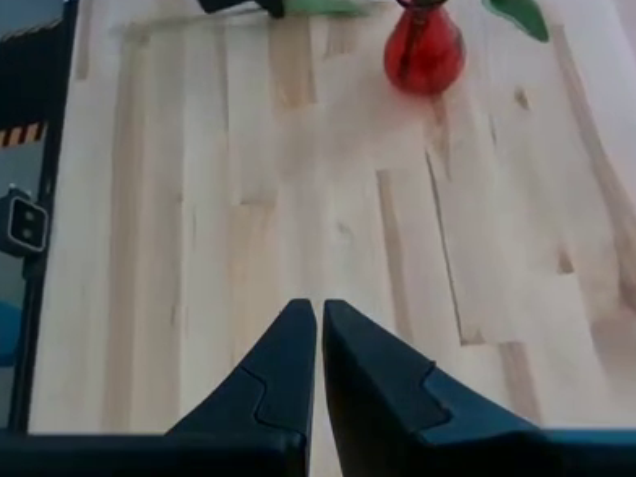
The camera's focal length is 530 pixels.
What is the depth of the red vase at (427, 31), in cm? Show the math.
Real size ≈ 5.2 cm
Opposite edges: (393, 31), (459, 31)
Size in pixels = 459 - 393 = 66 px
Depth = focal length * real size / size in pixels = 530 * 5.2 / 66 = 41.8 cm
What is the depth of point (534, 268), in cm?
38.7
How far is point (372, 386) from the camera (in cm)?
7.2
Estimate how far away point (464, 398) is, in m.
0.07
